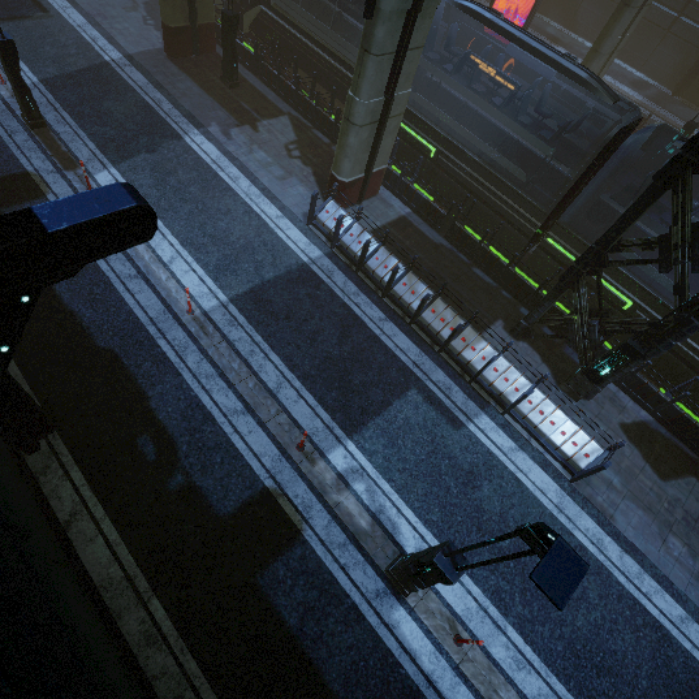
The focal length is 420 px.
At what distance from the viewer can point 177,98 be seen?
16.2 m

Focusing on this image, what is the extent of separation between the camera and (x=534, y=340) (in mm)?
13333

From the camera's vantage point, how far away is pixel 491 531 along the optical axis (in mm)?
9617

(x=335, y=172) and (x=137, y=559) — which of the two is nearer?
(x=137, y=559)

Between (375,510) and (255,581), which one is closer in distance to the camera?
(255,581)

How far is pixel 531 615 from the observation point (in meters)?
8.82

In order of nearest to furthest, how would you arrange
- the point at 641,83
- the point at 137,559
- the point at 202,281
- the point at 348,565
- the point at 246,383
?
the point at 137,559
the point at 348,565
the point at 246,383
the point at 202,281
the point at 641,83

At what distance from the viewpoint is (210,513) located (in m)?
8.42

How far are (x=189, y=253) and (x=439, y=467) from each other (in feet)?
30.0

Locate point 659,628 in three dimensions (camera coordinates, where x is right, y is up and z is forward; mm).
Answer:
(6821, -6170, 9310)

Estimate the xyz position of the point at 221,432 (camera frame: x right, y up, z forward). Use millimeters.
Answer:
(-2954, -1928, 9403)

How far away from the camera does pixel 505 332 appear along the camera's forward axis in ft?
43.4

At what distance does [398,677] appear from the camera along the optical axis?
765 centimetres

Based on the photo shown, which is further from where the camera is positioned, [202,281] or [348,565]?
[202,281]

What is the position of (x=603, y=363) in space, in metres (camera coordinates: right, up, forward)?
(6.76, -0.40, 11.45)

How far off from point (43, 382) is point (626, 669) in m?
14.0

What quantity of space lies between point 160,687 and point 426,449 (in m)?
7.06

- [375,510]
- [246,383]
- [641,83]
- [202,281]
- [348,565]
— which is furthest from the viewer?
[641,83]

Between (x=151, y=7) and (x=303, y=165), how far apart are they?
12.6 m

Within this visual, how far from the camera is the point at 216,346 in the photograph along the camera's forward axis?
10576mm

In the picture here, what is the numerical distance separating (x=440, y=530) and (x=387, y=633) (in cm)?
239

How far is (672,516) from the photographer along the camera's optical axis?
10973 millimetres

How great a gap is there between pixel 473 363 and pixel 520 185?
25.6ft
